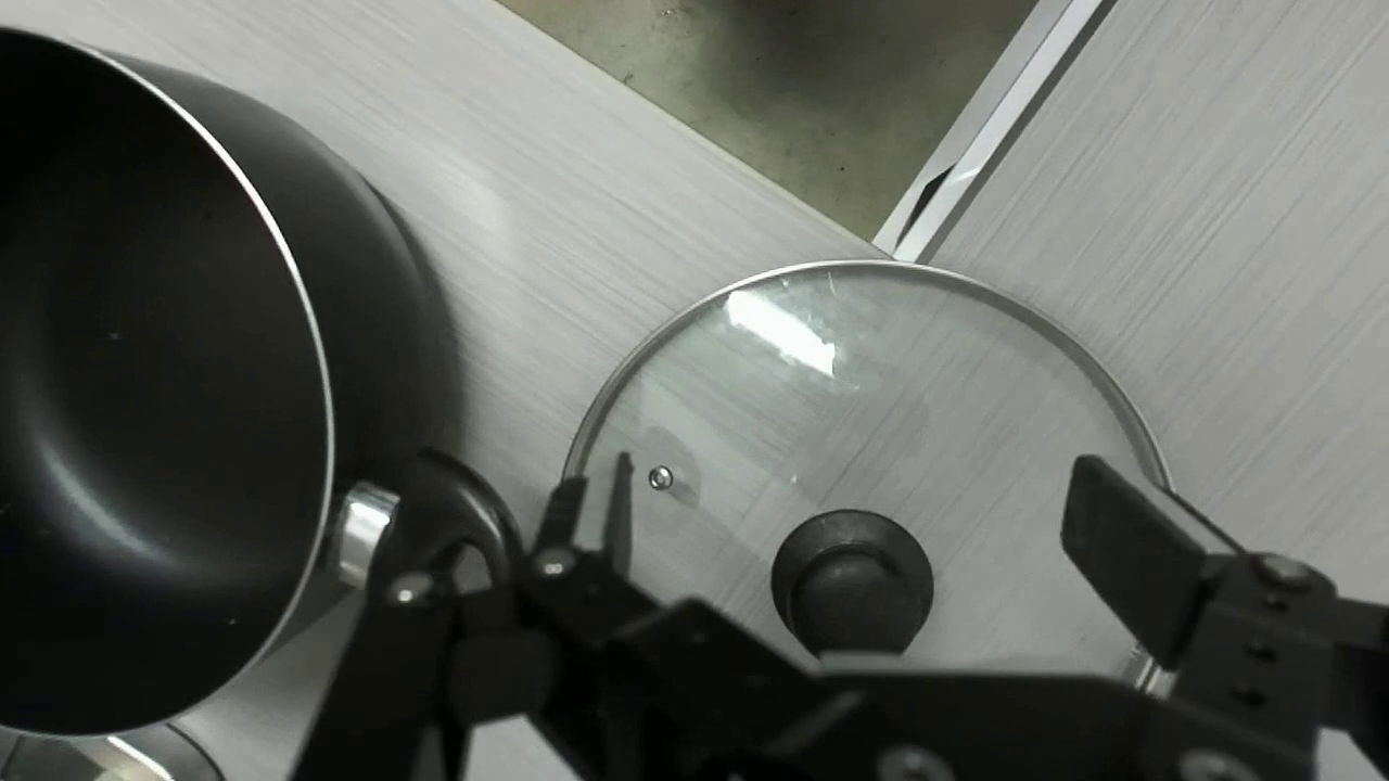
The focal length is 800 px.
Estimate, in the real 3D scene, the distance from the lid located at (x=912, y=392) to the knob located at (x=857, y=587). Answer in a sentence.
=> The lid located at (x=912, y=392) and the knob located at (x=857, y=587) sit about 8.3cm from each other.
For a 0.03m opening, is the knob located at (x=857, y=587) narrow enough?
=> nope
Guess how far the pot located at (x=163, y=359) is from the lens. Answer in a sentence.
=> In camera coordinates, the pot located at (x=163, y=359) has a depth of 36.4cm.
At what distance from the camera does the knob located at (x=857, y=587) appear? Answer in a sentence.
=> The camera sees the knob located at (x=857, y=587) at a depth of 27.4cm.
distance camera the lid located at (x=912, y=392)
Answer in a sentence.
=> The lid located at (x=912, y=392) is at a depth of 31.3cm.
